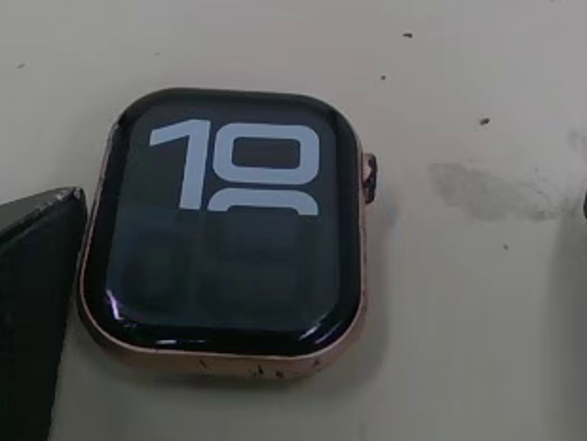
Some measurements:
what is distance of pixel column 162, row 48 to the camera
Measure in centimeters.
Approximately 11.5 cm.

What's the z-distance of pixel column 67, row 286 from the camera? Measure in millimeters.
Approximately 97 mm.

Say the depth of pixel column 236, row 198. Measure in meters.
Approximately 0.095 m.

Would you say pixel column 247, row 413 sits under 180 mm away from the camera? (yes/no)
Yes.

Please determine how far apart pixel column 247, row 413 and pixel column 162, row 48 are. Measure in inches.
Approximately 2.2 in.

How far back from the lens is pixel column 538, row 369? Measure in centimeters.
Approximately 9.8 cm.

